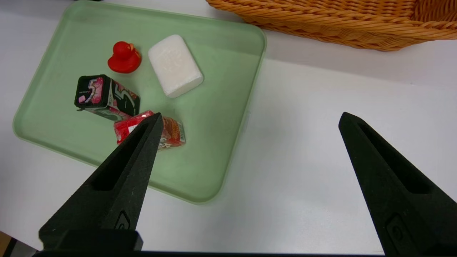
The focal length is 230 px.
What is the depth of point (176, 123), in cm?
30.8
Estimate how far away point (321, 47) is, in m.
0.331
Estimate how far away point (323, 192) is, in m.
0.286
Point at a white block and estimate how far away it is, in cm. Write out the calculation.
Location: (180, 76)
Edges: (160, 41), (187, 91)
Size in the image = √((187 − 160)² + (91 − 41)²) = 57 px
Actual size ≈ 8.8 cm
Distance = focal length × actual size / size in the image = 230 × 8.8 / 57 = 35.5 cm
